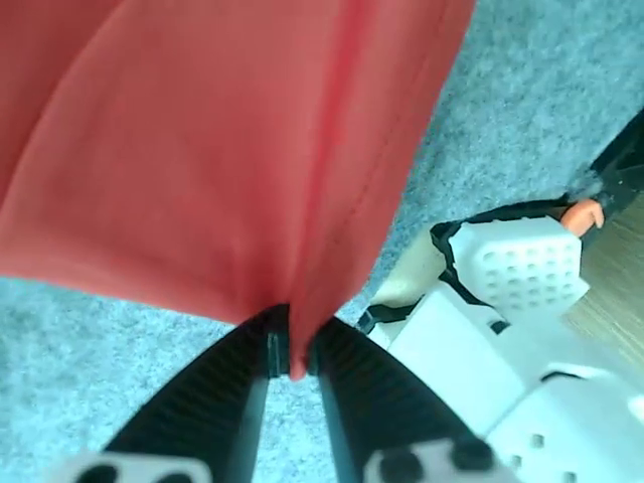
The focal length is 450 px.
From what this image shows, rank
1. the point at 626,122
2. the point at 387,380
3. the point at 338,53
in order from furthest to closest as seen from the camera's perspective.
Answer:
the point at 626,122
the point at 338,53
the point at 387,380

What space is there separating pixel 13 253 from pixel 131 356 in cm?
5.8

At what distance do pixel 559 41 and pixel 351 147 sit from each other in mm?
83

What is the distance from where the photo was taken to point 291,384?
0.199 meters

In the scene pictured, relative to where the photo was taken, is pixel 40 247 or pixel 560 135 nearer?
pixel 40 247

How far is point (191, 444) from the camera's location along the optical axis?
0.264 ft

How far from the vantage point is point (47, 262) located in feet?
0.395

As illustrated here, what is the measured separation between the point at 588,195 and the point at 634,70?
0.175 ft

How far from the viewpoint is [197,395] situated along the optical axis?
0.093 metres

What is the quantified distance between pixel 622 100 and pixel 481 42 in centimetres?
7.9

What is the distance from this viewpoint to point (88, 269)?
0.125 meters

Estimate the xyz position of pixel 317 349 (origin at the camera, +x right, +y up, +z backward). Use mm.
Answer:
(-1, -28, -118)

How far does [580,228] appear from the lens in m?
0.202

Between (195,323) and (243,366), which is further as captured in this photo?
(195,323)

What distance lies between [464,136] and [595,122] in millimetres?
62

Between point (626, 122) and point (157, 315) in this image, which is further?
point (626, 122)

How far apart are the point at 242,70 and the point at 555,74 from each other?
0.113 meters

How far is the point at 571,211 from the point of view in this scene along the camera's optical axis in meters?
0.200

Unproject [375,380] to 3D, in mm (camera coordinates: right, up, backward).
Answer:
(12, -30, -99)

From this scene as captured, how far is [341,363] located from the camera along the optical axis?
10.7 cm

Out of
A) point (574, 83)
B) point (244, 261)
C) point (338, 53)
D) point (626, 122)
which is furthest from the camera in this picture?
point (626, 122)

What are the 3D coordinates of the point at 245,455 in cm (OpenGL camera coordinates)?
(-1.4, -4.1, -8.7)

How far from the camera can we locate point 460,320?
159mm
